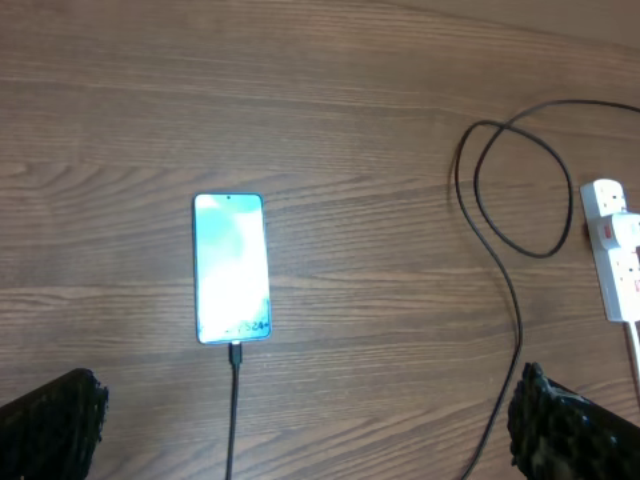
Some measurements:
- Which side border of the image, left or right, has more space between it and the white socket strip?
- Left.
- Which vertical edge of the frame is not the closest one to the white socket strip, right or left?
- Left.
